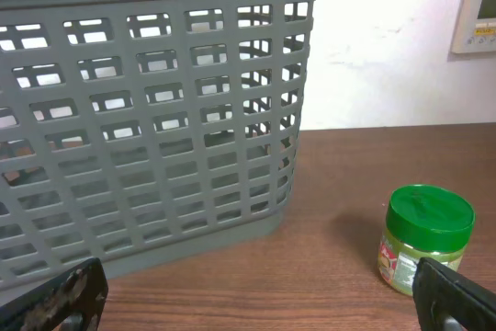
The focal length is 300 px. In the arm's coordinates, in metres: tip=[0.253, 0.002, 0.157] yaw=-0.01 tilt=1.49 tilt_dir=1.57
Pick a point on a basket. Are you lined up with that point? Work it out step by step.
Basket: at (137, 95)
Spot straight below the gripper: below the image
Offset right in the image ≈ -0.087 m
Offset up in the image ≈ 0.139 m
Image right, in the arm's axes = (cos(yaw), sin(yaw)) = (cos(-0.01), sin(-0.01)) = (1.000, -0.010)
Image up, in the arm's axes = (-sin(yaw), cos(yaw)) = (0.010, 1.000)
Move = offset right × image right + offset up × image up = -0.087 × (1.000, -0.010) + 0.139 × (0.010, 1.000) = (-0.086, 0.140) m
Goal = tip + move = (0.253, 0.002) + (-0.086, 0.140) = (0.167, 0.142) m
Distance to move = √((-0.086)² + 0.140²) = 0.164 m
Lined up (within 0.02 m)? 0.164 ≥ 0.02, so no
